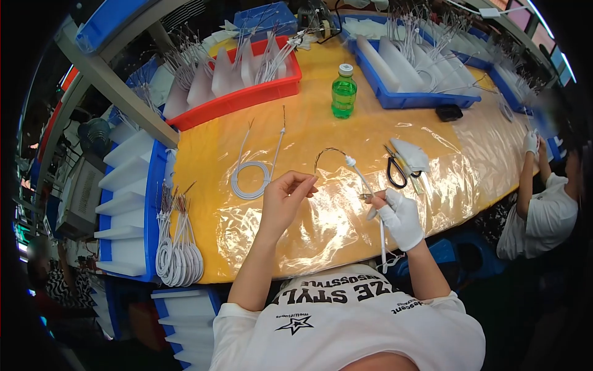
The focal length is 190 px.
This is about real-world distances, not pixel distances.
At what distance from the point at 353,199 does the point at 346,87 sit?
0.274 meters

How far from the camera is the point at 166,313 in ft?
1.845

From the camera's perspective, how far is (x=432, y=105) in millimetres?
446

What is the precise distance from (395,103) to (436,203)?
0.947ft

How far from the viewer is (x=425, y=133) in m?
0.452

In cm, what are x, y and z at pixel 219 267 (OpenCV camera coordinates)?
(-19.8, 18.3, 38.8)

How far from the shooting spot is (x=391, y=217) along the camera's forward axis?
26.9 centimetres

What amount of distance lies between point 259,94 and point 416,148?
44.3 cm

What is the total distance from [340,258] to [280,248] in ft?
0.429

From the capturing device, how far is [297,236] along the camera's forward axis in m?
0.403

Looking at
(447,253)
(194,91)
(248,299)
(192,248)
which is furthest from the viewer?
(447,253)

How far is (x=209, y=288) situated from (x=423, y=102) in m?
0.915

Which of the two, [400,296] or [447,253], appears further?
[447,253]

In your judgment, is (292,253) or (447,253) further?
(447,253)

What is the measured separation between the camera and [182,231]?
14.72 inches

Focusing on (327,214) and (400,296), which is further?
(327,214)

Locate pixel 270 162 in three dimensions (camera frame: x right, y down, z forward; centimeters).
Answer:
(-8.1, -6.4, 45.1)

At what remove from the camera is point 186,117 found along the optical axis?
458 millimetres

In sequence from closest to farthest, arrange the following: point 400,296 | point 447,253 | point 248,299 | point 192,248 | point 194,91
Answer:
point 400,296
point 248,299
point 192,248
point 194,91
point 447,253

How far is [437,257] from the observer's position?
580 millimetres

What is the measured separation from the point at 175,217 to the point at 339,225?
1.379ft

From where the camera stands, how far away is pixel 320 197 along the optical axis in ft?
1.369

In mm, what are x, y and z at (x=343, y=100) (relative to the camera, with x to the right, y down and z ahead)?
(94, -214, 422)
